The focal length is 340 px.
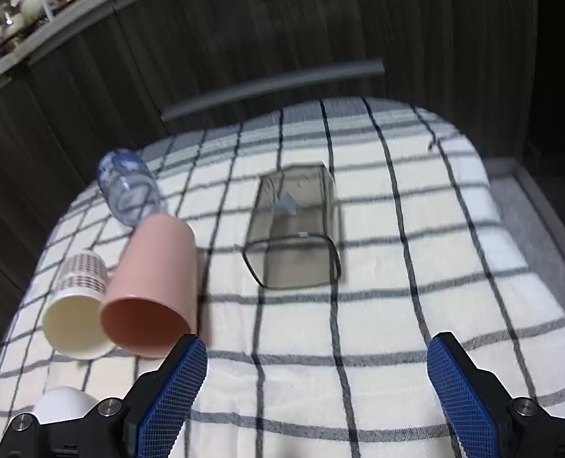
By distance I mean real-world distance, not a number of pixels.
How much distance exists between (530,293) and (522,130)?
0.825 meters

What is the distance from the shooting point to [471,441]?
0.066 metres

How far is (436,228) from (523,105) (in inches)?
30.16

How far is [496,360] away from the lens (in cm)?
17.4

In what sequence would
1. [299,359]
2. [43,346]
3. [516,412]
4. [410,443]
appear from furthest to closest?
1. [43,346]
2. [299,359]
3. [410,443]
4. [516,412]

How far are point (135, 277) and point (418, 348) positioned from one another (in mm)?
198

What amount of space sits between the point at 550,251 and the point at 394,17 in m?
0.719

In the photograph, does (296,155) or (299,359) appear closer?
(299,359)

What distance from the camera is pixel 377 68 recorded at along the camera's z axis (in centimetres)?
73.4

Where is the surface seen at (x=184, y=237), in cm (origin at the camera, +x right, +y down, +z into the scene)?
(-8.3, 0.7, 27.9)

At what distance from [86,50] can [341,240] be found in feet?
2.857

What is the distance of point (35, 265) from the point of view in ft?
2.523

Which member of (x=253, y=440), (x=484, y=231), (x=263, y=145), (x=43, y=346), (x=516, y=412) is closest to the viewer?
(x=516, y=412)

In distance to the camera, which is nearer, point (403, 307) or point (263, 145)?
point (403, 307)

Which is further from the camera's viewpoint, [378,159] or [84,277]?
[378,159]

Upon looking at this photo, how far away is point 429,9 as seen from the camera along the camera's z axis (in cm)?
60.4

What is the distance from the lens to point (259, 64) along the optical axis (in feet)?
2.483

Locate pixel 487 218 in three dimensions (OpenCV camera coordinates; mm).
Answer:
(178, -11, 259)

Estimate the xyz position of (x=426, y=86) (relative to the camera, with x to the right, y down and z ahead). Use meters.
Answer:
(0.356, -0.369, 0.751)

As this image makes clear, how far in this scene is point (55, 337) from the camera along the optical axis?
23.7 centimetres

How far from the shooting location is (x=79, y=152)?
94.0 centimetres

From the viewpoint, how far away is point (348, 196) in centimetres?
32.7

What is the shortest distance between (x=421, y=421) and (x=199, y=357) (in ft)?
0.465
